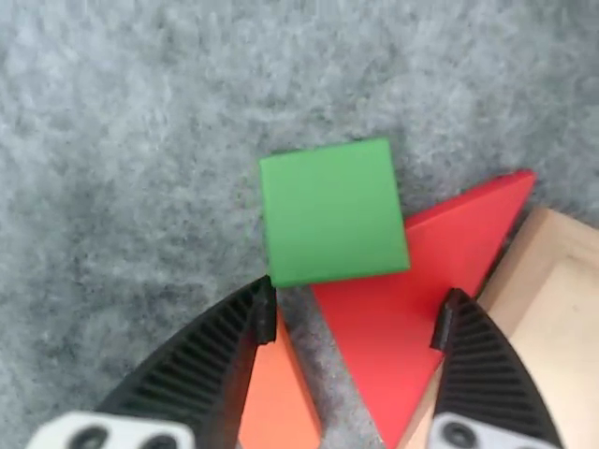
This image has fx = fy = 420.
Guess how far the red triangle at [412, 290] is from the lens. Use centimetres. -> Depth: 12.0 centimetres.
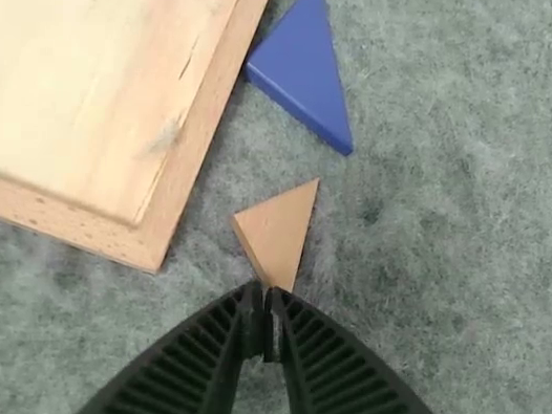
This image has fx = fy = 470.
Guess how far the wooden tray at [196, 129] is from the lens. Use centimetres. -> Depth: 15.3 centimetres.
